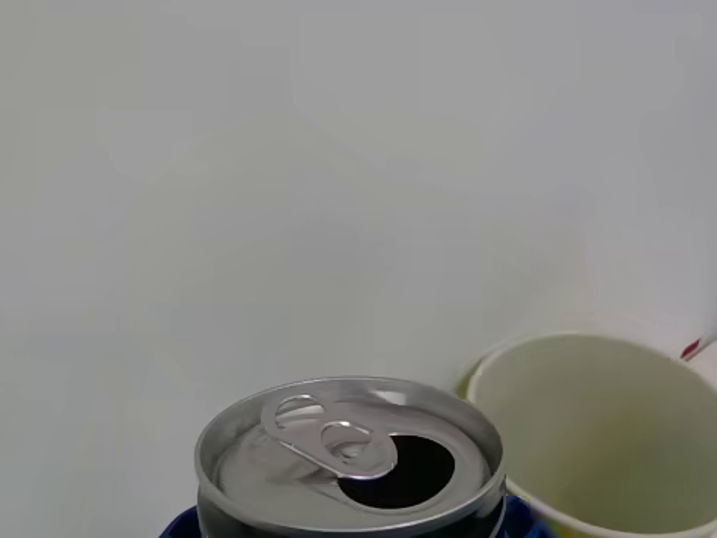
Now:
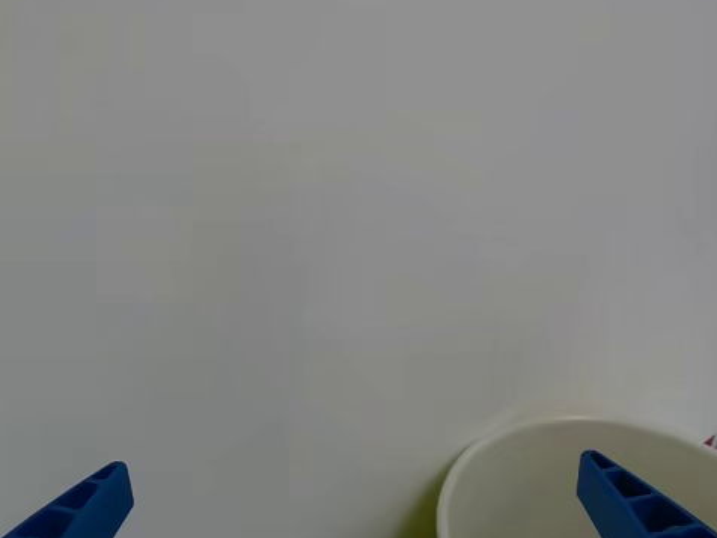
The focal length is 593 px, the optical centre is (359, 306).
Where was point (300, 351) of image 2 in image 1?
[369, 299]
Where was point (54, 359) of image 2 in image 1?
[231, 316]
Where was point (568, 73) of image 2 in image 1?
[559, 79]
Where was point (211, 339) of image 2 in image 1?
[315, 296]
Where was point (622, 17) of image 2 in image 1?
[604, 27]
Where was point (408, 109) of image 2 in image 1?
[439, 130]
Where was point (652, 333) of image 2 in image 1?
[634, 263]
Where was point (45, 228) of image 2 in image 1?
[227, 241]
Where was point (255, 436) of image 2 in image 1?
[341, 355]
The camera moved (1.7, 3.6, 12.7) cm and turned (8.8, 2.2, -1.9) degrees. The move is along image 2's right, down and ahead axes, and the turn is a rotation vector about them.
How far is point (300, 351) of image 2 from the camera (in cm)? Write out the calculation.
Match in image 1: (369, 299)
Lens distortion: small
Corrected for the turn = (369, 299) rotated by (-8.8, -2.2, 1.9) degrees = (345, 391)
Shift in x = 345 − 300 = 45 px
Pixels from centre = 345 − 359 = -14 px
Depth = (focal length × move right − pixels from centre × move ahead) / shift = (593 × 1.7 − (-14) × 12.7) / 45 = (1008.1 − (-177.8)) / 45 = 1185.9 / 45 = 26.4 cm
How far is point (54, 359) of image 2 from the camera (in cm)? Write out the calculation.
Match in image 1: (231, 316)
Lens distortion: small
Corrected for the turn = (231, 316) rotated by (-8.8, -2.2, 1.9) degrees = (203, 404)
Shift in x = 203 − 54 = 149 px
Pixels from centre = 203 − 359 = -156 px
Depth = (focal length × move right − pixels from centre × move ahead) / shift = (593 × 1.7 − (-156) × 12.7) / 149 = (1008.1 − (-1981.2)) / 149 = 2989.3 / 149 = 20.1 cm
